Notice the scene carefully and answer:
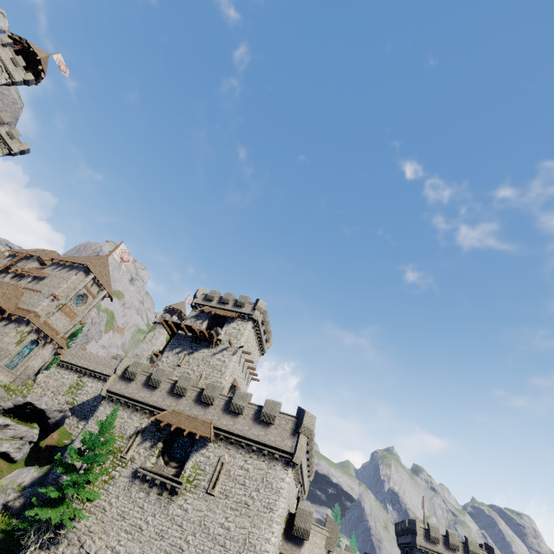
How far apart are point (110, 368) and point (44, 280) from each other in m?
16.8

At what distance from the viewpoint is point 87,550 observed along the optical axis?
1944 centimetres

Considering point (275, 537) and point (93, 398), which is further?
point (93, 398)

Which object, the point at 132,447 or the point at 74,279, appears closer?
the point at 132,447

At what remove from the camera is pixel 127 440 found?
24844 millimetres

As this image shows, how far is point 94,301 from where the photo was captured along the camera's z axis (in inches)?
1548

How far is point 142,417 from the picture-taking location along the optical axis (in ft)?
85.2

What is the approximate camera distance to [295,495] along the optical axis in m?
27.6

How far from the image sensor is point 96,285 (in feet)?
130

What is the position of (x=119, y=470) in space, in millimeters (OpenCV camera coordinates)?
(-13251, 16228, 23234)

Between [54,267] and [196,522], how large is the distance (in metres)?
36.4

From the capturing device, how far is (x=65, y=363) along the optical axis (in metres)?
46.2

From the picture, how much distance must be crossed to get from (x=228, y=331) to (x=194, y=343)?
4.89m

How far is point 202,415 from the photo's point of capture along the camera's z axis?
25.4 m

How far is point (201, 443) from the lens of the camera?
79.0ft

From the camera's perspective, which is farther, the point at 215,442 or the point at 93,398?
the point at 93,398

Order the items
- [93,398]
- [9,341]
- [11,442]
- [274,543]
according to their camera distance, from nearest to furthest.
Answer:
[274,543] < [11,442] < [9,341] < [93,398]

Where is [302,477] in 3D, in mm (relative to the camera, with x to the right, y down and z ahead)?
(2601, 20415, 28219)

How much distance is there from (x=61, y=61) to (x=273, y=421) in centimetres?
8137

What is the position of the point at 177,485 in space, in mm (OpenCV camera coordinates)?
(-7788, 16358, 21766)

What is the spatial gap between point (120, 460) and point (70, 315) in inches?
858

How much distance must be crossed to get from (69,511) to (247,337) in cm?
2322

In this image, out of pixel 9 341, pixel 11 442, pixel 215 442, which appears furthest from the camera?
pixel 9 341
